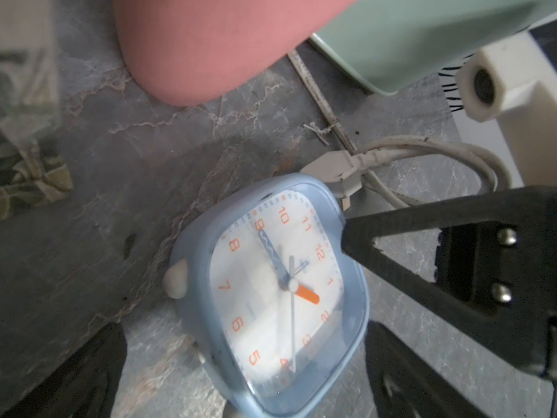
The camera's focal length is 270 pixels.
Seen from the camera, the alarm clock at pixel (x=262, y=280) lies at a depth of 12.7 cm.
